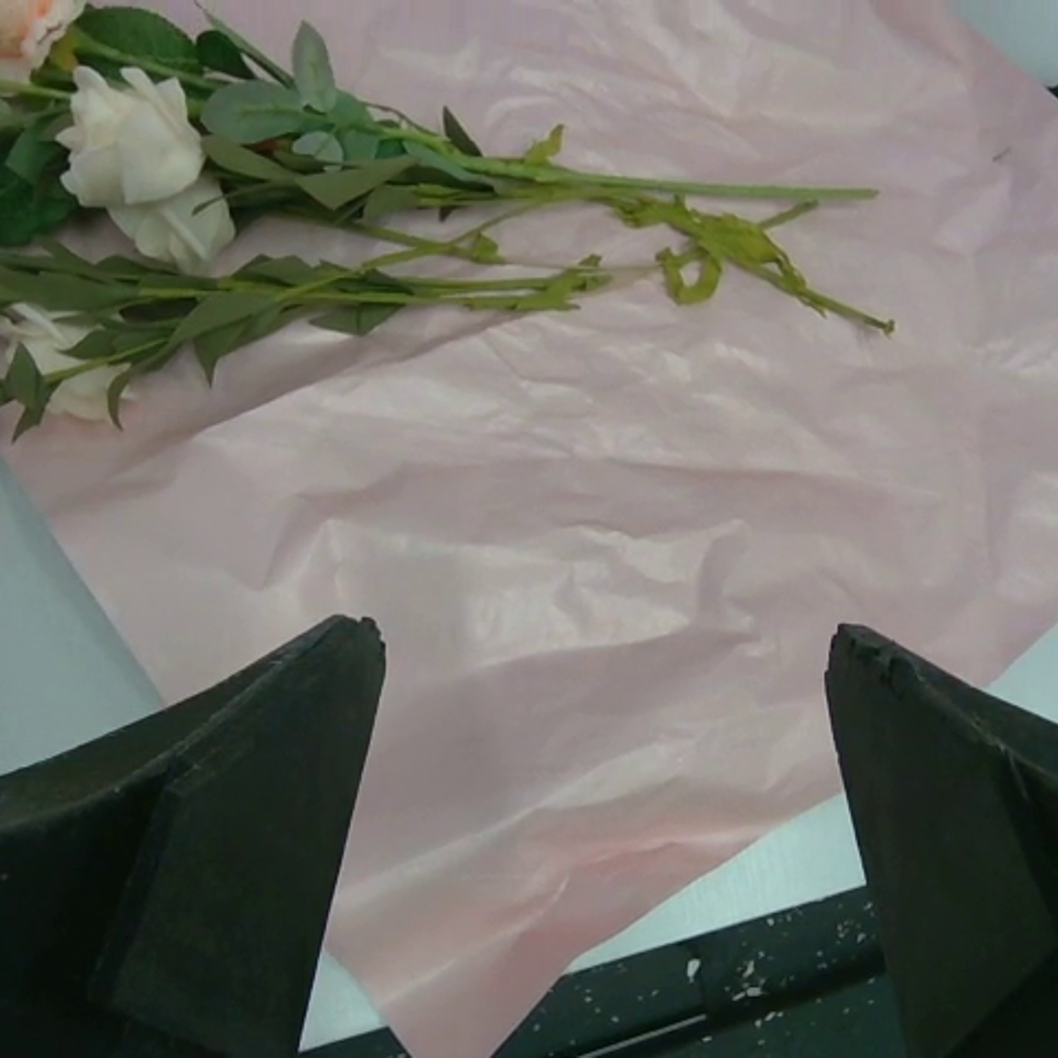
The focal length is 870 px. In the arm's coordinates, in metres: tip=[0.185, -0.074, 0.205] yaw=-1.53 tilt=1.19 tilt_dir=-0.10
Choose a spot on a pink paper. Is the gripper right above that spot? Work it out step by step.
Pink paper: at (609, 516)
Going straight down, the gripper lands at: (440, 723)
Error right in the image: about 0.066 m
Error up in the image: about 0.085 m
Image right, in the arm's axes = (cos(yaw), sin(yaw)) = (cos(-1.53), sin(-1.53)) = (0.041, -0.999)
Image up, in the arm's axes = (-sin(yaw), cos(yaw)) = (0.999, 0.041)
Move = error right * image right + error up * image up = 0.066 * (0.041, -0.999) + 0.085 * (0.999, 0.041) = (0.088, -0.062) m
Target = tip + move = (0.185, -0.074) + (0.088, -0.062) = (0.273, -0.136) m
Distance to move = sqrt(0.088^2 + (-0.062)^2) = 0.108 m
Lined up (within 0.02 m)? 0.108 >= 0.02, so no
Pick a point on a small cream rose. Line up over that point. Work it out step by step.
Small cream rose: at (135, 144)
Going straight down, the gripper lands at: (440, 723)
Error right in the image: about -0.113 m
Error up in the image: about 0.165 m
Image right, in the arm's axes = (cos(yaw), sin(yaw)) = (cos(-1.53), sin(-1.53)) = (0.041, -0.999)
Image up, in the arm's axes = (-sin(yaw), cos(yaw)) = (0.999, 0.041)
Move = error right * image right + error up * image up = -0.113 * (0.041, -0.999) + 0.165 * (0.999, 0.041) = (0.160, 0.120) m
Target = tip + move = (0.185, -0.074) + (0.160, 0.120) = (0.345, 0.046) m
Distance to move = sqrt(0.160^2 + 0.120^2) = 0.200 m
Lined up already (within 0.02 m)? 0.200 >= 0.02, so no
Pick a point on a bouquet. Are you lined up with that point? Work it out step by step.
Bouquet: at (60, 111)
Going straight down, the gripper lands at: (440, 723)
Error right in the image: about -0.142 m
Error up in the image: about 0.189 m
Image right, in the arm's axes = (cos(yaw), sin(yaw)) = (cos(-1.53), sin(-1.53)) = (0.041, -0.999)
Image up, in the arm's axes = (-sin(yaw), cos(yaw)) = (0.999, 0.041)
Move = error right * image right + error up * image up = -0.142 * (0.041, -0.999) + 0.189 * (0.999, 0.041) = (0.183, 0.150) m
Target = tip + move = (0.185, -0.074) + (0.183, 0.150) = (0.368, 0.076) m
Distance to move = sqrt(0.183^2 + 0.150^2) = 0.237 m
Lined up (within 0.02 m)? 0.237 >= 0.02, so no
